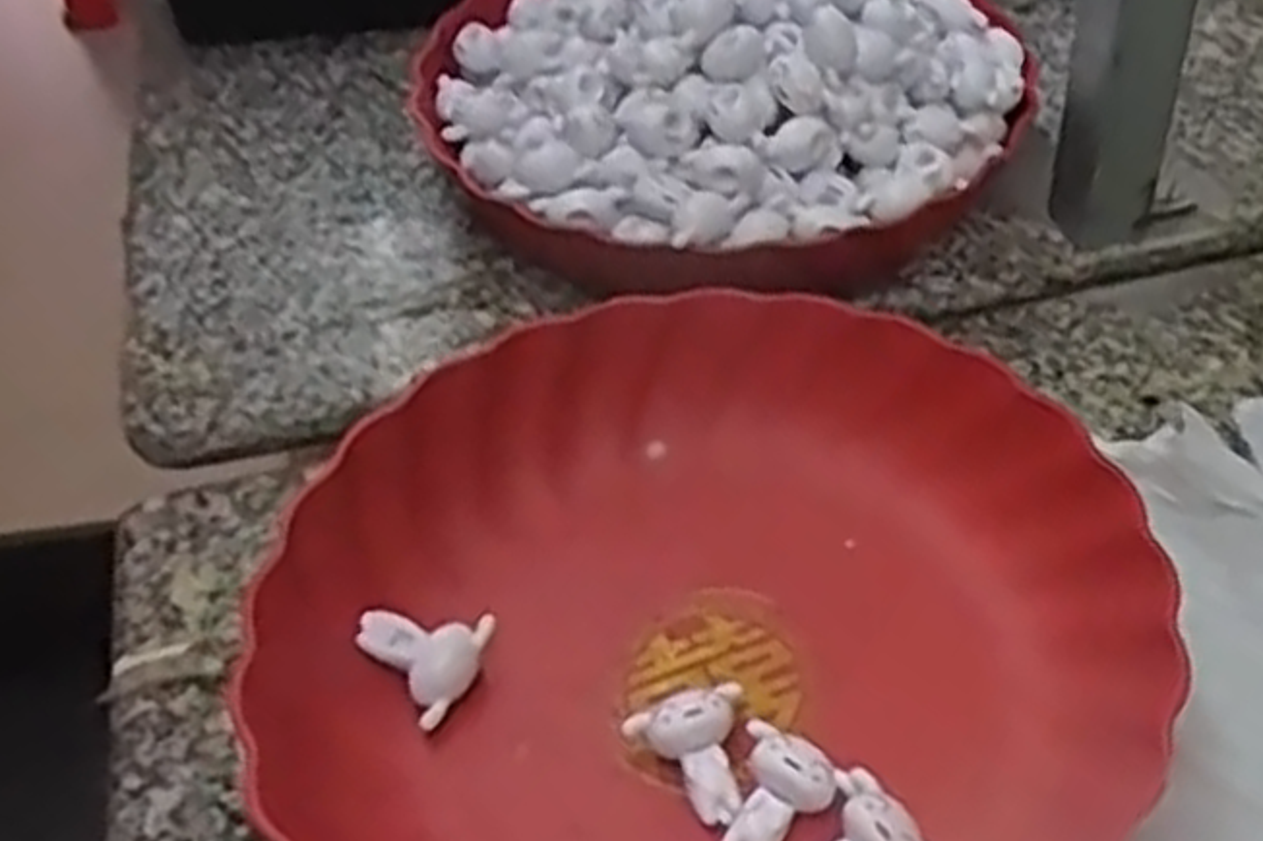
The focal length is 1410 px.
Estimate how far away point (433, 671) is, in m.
0.405
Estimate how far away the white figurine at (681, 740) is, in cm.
38.7
